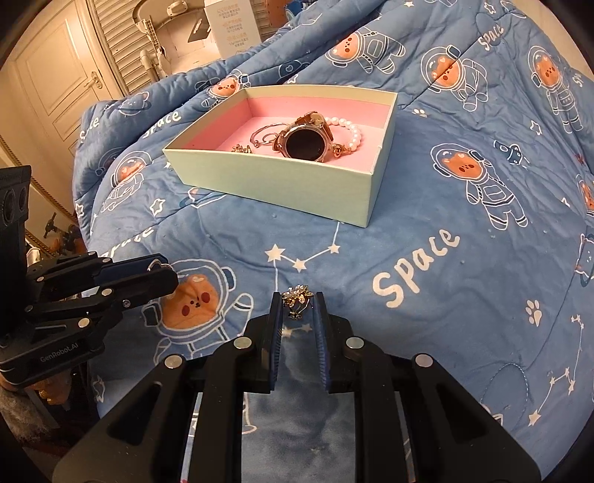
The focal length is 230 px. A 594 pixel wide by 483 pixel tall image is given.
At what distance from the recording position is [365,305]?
124mm

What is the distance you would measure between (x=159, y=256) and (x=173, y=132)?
0.238 metres

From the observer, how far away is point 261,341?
8.2 cm

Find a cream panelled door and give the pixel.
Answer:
(55, 86)

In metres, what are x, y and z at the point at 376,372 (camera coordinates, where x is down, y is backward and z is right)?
(0.044, -0.063, 0.027)

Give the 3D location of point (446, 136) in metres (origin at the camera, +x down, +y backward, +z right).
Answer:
(-0.121, -0.205, 0.176)

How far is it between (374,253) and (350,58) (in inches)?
11.19

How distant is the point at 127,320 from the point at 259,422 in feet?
0.409

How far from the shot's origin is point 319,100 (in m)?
0.233

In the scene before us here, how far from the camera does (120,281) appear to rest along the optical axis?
0.341 ft

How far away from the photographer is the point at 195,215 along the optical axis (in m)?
0.191

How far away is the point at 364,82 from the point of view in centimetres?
26.7

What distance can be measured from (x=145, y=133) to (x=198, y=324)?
1.086 feet

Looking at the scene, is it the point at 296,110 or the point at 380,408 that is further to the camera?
the point at 296,110

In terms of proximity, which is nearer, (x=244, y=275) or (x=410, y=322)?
(x=410, y=322)

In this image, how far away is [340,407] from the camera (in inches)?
3.66

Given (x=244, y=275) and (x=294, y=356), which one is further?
(x=244, y=275)

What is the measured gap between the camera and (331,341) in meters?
0.083
